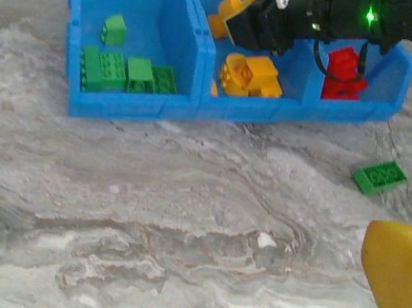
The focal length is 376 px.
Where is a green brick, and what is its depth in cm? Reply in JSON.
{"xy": [379, 176], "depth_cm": 48.9}
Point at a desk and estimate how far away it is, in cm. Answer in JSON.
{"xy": [50, 190], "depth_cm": 40.2}
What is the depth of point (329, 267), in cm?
41.7
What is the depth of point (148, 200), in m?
0.420
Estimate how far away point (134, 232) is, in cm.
39.3
